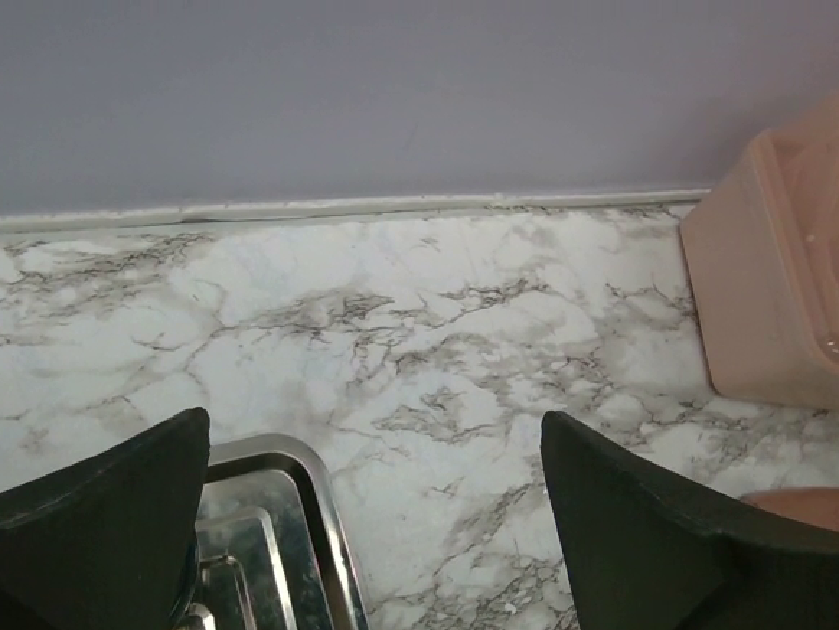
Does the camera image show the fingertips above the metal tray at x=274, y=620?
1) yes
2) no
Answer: 1) yes
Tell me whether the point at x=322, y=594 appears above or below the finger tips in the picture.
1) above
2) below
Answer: 2) below
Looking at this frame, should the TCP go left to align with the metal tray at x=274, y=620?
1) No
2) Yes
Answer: 2) Yes
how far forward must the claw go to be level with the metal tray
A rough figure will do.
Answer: 11 mm
